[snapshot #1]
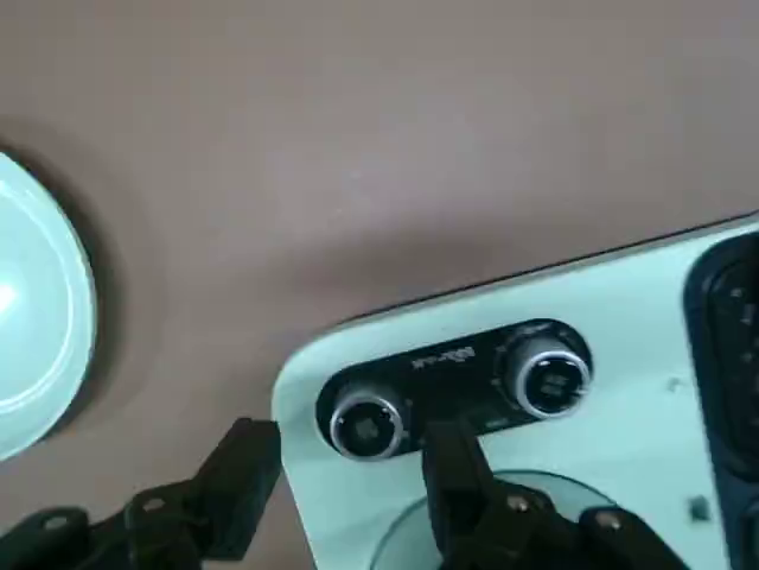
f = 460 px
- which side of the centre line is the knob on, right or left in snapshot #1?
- Right.
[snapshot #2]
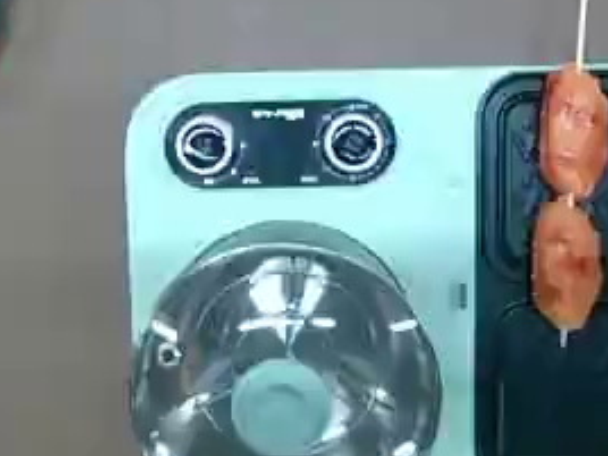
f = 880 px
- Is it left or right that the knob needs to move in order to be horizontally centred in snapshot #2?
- Right.
